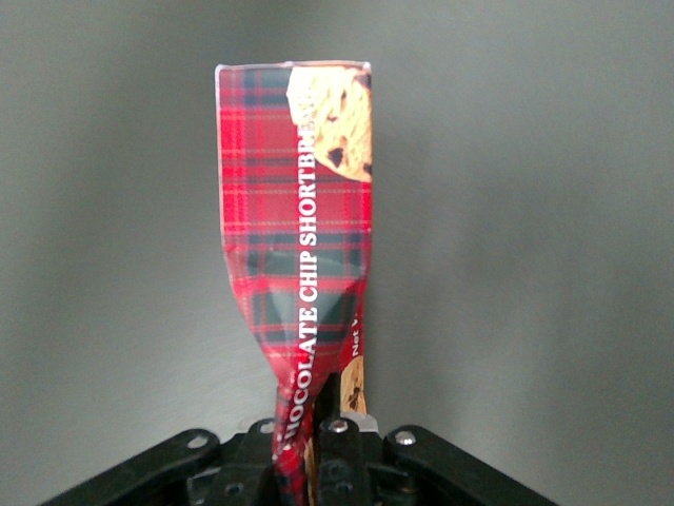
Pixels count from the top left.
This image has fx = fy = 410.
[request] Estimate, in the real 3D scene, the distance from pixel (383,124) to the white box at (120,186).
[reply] The camera can't see the white box from here.
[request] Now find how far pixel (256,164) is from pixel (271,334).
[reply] Just about 4.2 centimetres.
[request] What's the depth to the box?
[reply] Depth: 10.0 centimetres.
